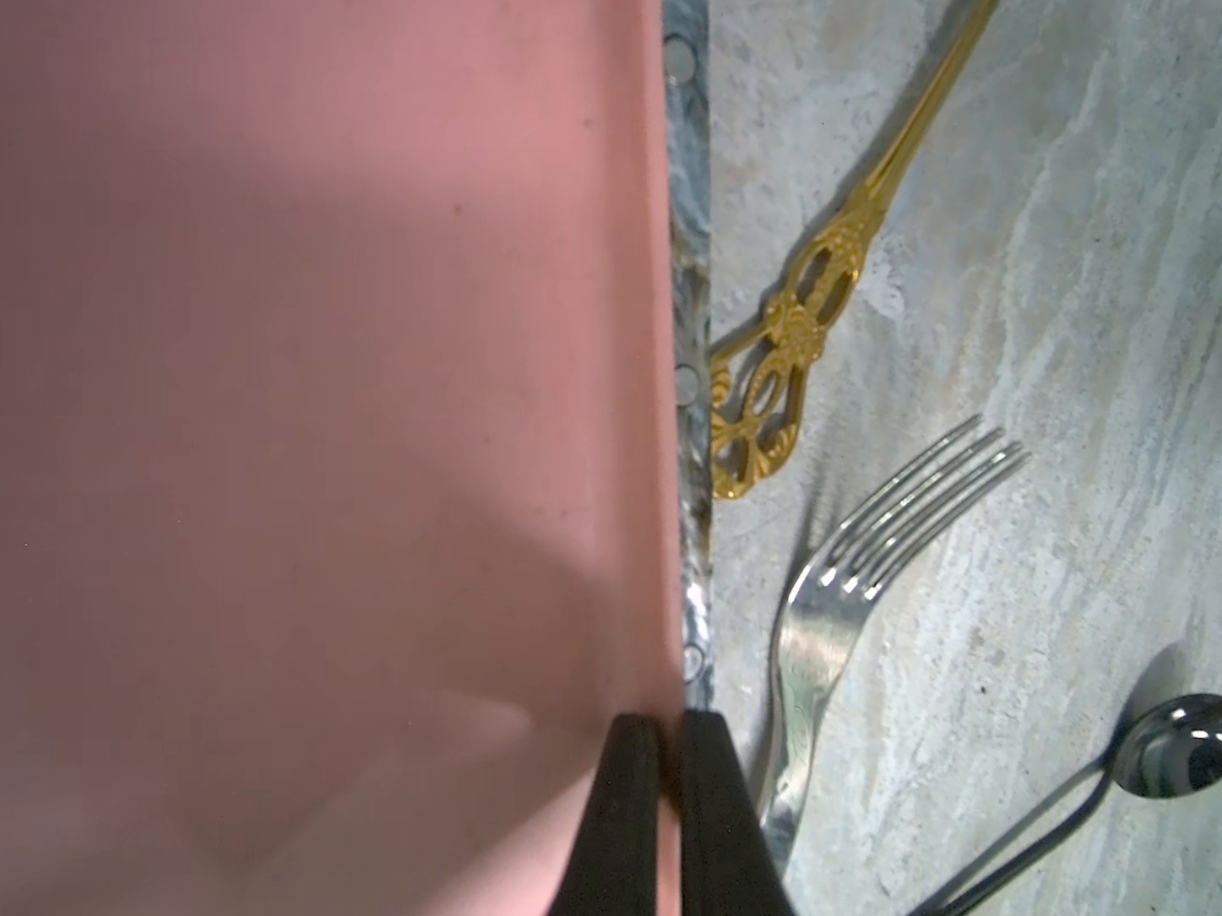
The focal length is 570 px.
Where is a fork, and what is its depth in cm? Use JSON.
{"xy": [832, 597], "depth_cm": 13.2}
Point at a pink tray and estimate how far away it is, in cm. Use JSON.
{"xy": [274, 457], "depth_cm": 7.5}
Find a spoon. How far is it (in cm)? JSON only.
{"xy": [1181, 745], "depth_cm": 20.2}
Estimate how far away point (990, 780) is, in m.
0.175
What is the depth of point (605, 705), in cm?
10.2
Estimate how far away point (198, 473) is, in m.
0.072
